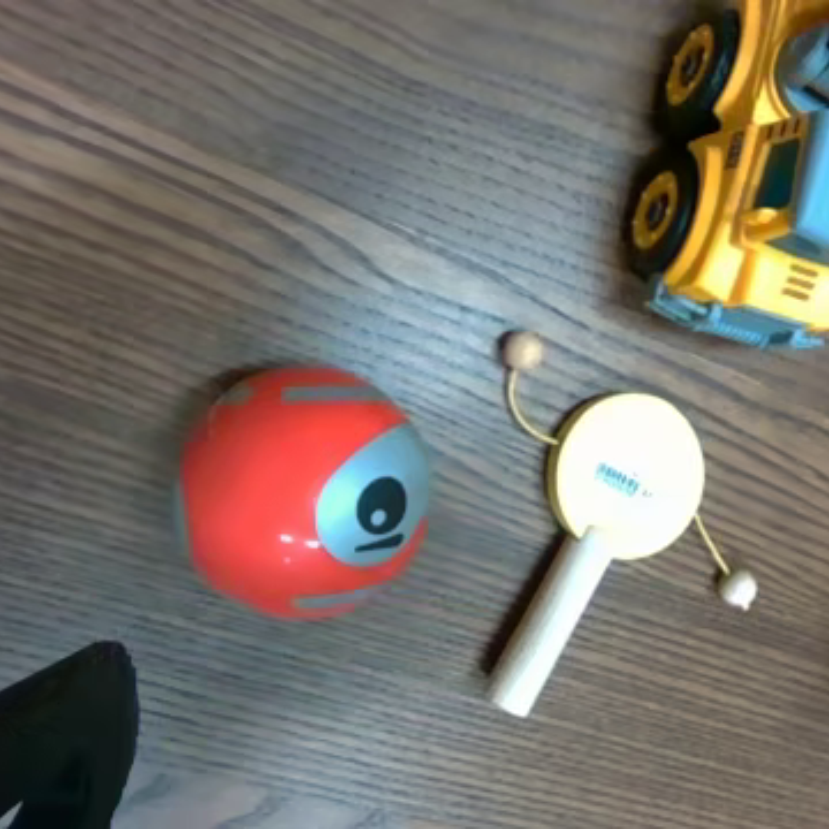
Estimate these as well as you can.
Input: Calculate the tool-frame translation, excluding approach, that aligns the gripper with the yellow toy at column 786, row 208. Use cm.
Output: 6.6 right, 3.9 up
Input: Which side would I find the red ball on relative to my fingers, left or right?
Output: left
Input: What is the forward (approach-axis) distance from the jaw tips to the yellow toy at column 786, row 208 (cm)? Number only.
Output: 10.9
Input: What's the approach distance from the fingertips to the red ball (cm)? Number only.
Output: 6.2
